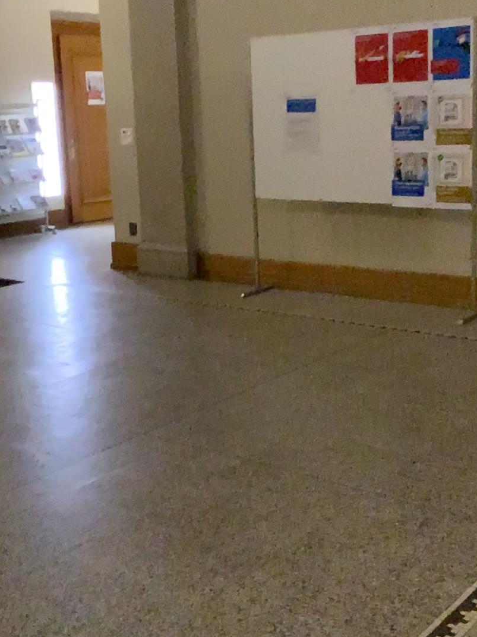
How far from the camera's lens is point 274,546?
3.19m

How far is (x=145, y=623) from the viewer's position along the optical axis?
2.76 metres

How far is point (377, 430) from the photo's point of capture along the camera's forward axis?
418 centimetres

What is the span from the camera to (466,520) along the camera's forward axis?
330 cm

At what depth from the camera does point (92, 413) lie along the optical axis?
4578 mm

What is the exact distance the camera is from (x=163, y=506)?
3.53 m

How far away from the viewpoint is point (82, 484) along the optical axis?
3.76 metres

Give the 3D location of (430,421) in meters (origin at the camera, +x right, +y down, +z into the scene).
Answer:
(0.86, 0.46, 4.25)

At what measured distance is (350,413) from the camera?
4.42 meters

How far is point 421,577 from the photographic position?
293 centimetres
